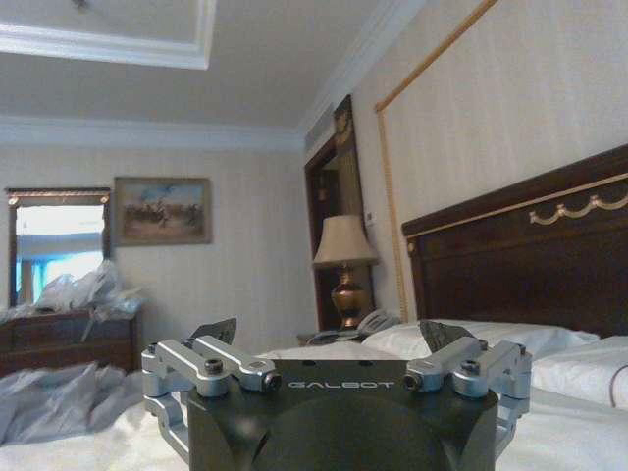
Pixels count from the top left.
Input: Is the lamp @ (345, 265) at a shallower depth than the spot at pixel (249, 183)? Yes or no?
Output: Yes
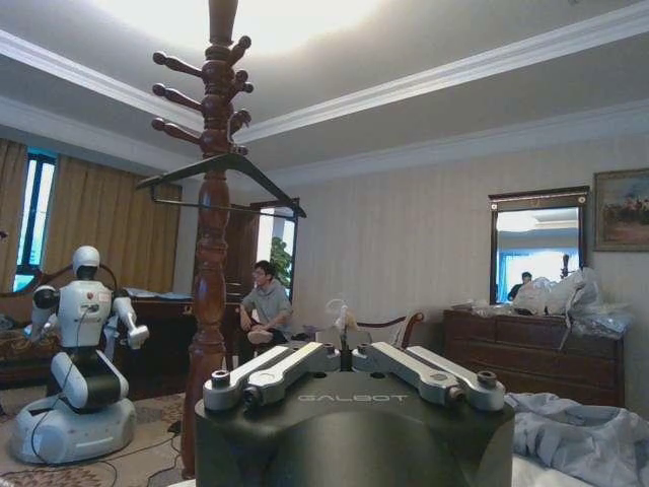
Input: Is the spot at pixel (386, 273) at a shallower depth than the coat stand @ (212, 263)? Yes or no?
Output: No
